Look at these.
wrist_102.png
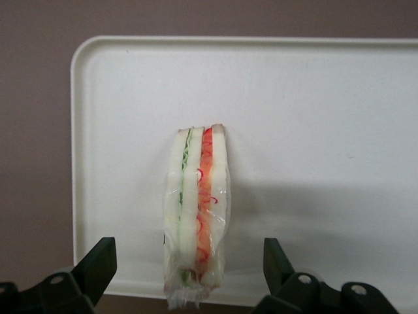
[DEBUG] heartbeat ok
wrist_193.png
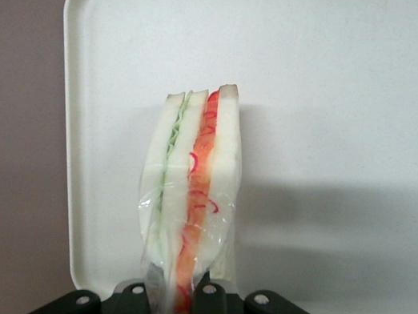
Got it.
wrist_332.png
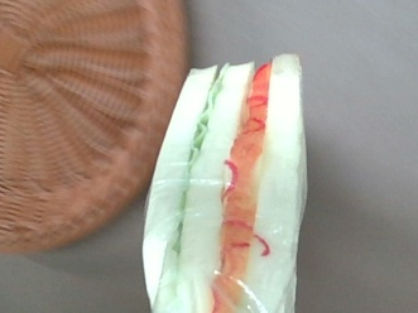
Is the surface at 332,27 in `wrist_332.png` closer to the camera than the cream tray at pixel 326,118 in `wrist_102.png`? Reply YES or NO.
NO
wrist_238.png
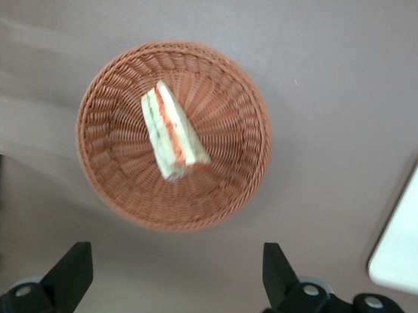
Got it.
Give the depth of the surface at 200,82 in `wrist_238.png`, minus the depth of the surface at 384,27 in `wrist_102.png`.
21.3 cm
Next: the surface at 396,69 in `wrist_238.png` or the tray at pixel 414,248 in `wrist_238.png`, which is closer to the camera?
The surface at 396,69 in `wrist_238.png`
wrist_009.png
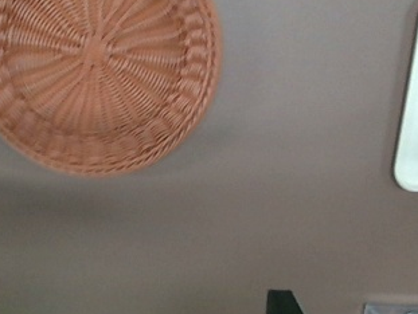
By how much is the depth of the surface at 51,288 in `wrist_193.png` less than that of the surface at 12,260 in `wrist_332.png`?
16.5 cm
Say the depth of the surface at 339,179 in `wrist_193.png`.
23.4 cm
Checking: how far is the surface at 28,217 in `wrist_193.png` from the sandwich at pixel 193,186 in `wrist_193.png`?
19.2 cm
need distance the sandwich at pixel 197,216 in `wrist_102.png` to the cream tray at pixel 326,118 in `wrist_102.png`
15.9 cm
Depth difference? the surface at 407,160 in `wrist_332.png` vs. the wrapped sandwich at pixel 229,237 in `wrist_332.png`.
20.0 cm
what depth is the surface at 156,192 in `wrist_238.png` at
49.8 cm
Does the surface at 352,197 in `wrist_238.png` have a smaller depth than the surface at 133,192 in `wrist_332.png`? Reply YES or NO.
NO
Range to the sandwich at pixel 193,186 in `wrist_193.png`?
15.3 cm
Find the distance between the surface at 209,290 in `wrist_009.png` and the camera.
75.1 cm
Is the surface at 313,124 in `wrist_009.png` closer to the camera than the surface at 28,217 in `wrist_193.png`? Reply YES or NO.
NO
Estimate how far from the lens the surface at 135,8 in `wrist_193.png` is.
23.8 cm
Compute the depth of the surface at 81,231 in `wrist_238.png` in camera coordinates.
53.7 cm
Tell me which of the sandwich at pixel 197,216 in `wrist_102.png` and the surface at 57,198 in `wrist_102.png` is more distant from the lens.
The surface at 57,198 in `wrist_102.png`
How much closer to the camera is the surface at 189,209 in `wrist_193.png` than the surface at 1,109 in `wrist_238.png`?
32.8 cm
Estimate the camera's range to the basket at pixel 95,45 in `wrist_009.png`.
61.3 cm
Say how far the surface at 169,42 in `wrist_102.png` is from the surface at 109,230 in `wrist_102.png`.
20.4 cm
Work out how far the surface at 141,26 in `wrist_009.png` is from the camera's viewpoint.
61.5 cm
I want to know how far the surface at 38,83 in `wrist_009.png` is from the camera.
61.8 cm
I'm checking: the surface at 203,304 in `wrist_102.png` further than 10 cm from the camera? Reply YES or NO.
YES
